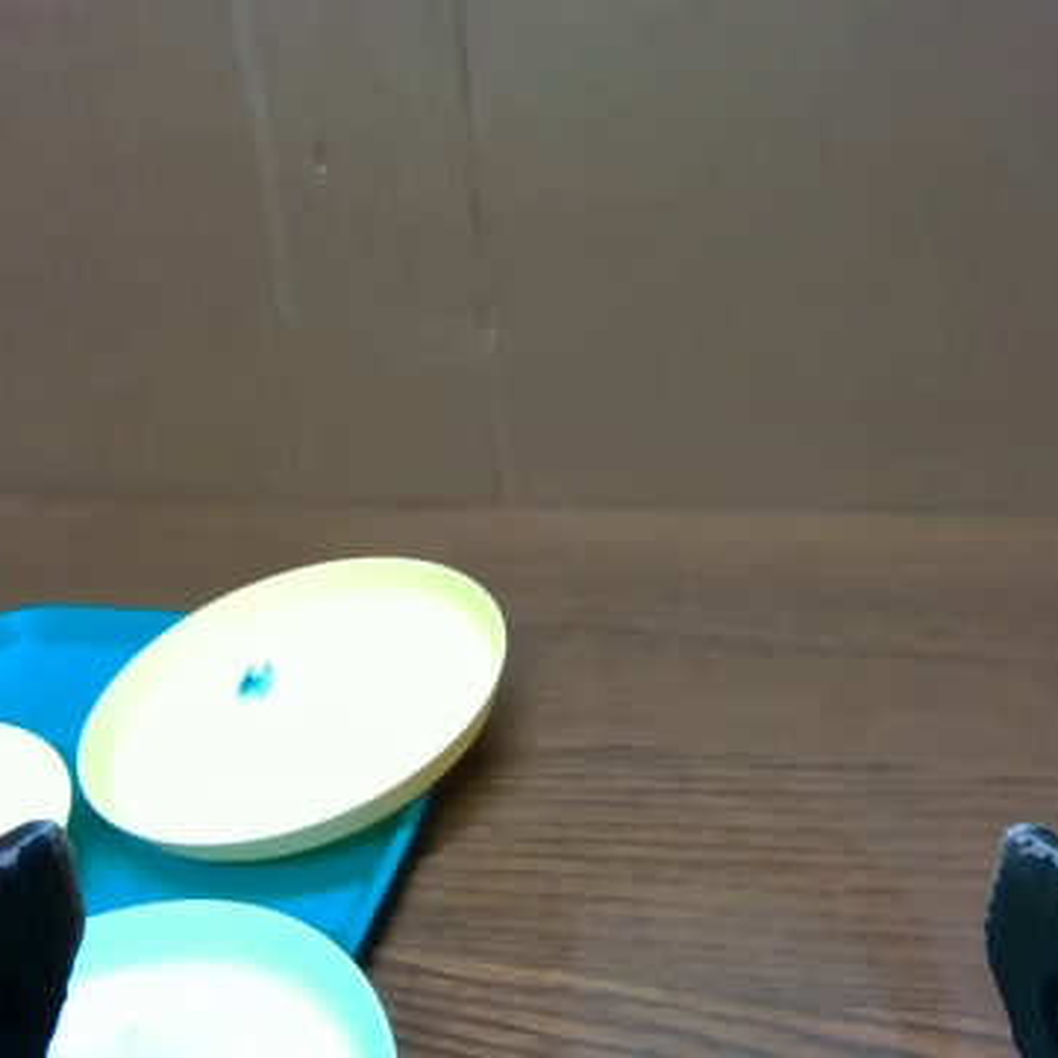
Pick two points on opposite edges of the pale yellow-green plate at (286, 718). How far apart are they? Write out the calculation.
Physical size ≈ 18.1 cm
Edge pixels: (92, 803), (501, 617)
Apparent size = √((501 − 92)² + (803 − 617)²) = 449 px
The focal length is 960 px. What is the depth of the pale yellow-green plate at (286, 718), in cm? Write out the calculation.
Depth = focal length × physical size ÷ apparent size = 960 × 18.1 ÷ 449 = 38.7 cm
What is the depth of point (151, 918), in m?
0.302
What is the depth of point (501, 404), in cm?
64.3
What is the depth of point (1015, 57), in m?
0.499
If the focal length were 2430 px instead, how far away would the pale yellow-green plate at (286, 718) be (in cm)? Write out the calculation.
Depth = focal length × physical size ÷ apparent size = 2430 × 18.1 ÷ 449 = 98.0 cm
